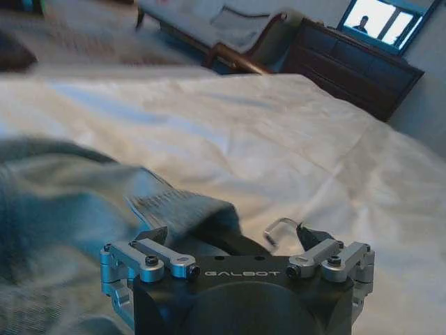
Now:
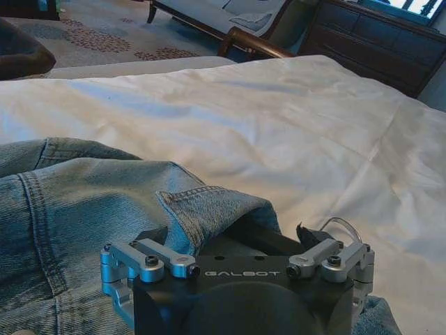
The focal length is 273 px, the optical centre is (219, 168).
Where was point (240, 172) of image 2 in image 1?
[211, 180]
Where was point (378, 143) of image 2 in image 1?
[343, 160]
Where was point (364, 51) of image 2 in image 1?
[340, 74]
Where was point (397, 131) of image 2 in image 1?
[362, 150]
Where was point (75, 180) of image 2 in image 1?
[50, 178]
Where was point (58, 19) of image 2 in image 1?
[42, 18]
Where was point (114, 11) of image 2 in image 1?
[102, 15]
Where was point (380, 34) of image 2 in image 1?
[355, 59]
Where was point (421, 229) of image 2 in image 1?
[374, 240]
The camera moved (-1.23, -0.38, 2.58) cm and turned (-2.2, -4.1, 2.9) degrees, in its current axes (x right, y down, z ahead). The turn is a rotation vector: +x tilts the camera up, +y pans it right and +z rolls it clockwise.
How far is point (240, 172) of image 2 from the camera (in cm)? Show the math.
In image 1: (211, 180)
Lens distortion: small
Without the rotation = (211, 180) rotated by (2.2, 4.1, -2.9) degrees = (231, 169)
Disparity in x = 231 - 240 = -9 px, too small to triangulate
Depth by eye ≈ 42.3 cm
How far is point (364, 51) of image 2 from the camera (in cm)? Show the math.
In image 1: (340, 74)
Lens distortion: small
Without the rotation = (340, 74) rotated by (2.2, 4.1, -2.9) degrees = (361, 52)
Disparity in x = 361 - 364 = -3 px, too small to triangulate
Depth by eye ≈ 244.8 cm
